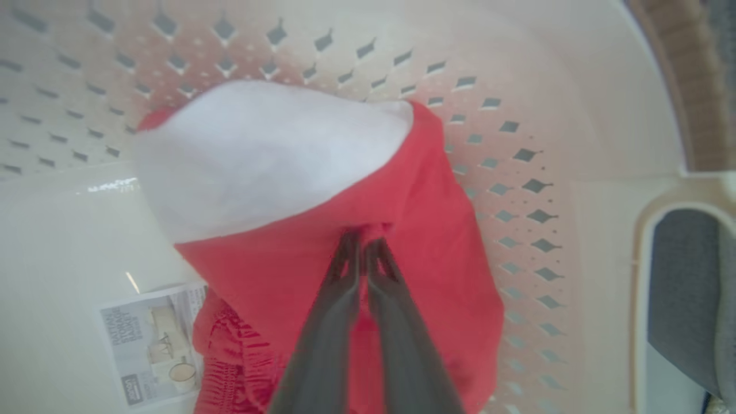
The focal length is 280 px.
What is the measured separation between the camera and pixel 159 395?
16.7 cm

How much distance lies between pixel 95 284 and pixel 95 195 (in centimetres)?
5.0

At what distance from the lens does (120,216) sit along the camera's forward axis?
151 millimetres

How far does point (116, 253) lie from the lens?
152 millimetres

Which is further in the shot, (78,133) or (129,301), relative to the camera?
(129,301)

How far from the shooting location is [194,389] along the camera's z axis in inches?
6.85

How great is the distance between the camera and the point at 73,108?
0.387 ft

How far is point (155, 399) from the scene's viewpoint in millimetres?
166

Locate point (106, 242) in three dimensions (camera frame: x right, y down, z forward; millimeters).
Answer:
(-149, 13, 149)

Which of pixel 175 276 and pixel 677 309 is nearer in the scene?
pixel 175 276

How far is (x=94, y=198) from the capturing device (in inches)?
5.68

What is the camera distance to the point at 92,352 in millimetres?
150

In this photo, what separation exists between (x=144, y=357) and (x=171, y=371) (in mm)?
18

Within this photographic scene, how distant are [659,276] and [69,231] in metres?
0.397

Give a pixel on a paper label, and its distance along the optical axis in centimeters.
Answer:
(149, 339), 16.3 centimeters

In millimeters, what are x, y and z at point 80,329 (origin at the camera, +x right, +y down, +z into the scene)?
(-164, 62, 146)

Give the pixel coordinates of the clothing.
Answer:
[425, 258]

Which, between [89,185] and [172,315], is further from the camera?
[172,315]

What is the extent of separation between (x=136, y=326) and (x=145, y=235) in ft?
0.181
